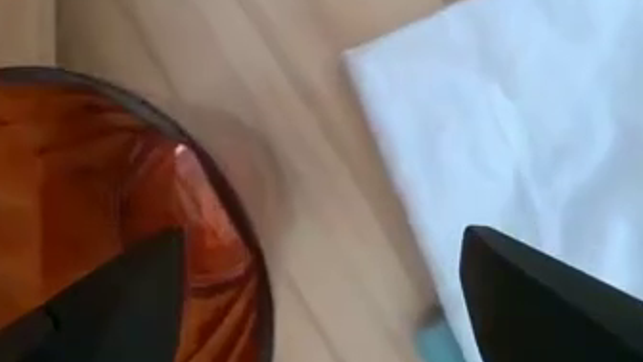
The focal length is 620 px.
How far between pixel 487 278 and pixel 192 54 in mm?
150

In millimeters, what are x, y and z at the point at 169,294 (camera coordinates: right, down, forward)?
(-22, 16, 90)

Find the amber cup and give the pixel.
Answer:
[12, 238]

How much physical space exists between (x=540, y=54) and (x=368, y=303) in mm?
102

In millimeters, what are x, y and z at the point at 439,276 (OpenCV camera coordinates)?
(39, 32, 215)

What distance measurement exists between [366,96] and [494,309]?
122 millimetres

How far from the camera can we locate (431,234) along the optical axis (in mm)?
213

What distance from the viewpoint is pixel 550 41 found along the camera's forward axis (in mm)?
202

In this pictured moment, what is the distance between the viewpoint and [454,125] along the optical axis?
208 mm

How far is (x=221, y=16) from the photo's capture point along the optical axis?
0.22m

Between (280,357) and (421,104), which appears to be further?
(280,357)

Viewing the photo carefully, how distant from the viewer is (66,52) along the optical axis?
0.22 meters

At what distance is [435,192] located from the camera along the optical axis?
0.692 ft

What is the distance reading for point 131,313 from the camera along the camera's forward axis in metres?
0.07

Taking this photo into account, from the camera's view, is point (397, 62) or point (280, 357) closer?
point (397, 62)

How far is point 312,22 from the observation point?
0.701 feet

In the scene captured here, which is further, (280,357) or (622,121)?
(280,357)

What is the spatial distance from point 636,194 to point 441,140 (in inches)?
2.42
